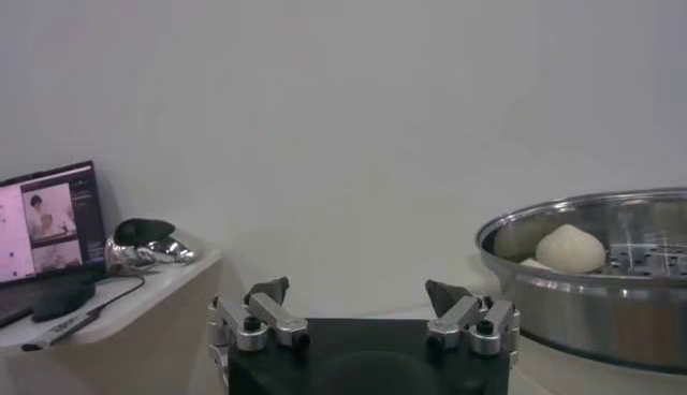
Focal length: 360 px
Please report the distance between the lens and the baozi at <571, 247>. A rough figure will do.
approximately 432 millimeters
How far off is the baozi at <571, 247> from pixel <288, 126>? A rough figure will do.
approximately 536 millimeters
What depth does the camera see pixel <317, 258> at? A rough figure will do.
approximately 754 millimeters
Compute the depth of pixel <283, 81> in camera coordinates. A rough figure will do.
approximately 718 millimeters
What's the camera depth reading for pixel <96, 367>? A rough figure will do.
approximately 831 millimeters
How much distance lies between pixel <552, 77> and pixel <18, 325>, point to point? A rough figure will do.
approximately 978 millimeters
closer one? pixel <240, 33> / pixel <18, 325>
pixel <18, 325>
What's the depth to pixel <552, 77>? A rough figure will do.
approximately 662 millimeters
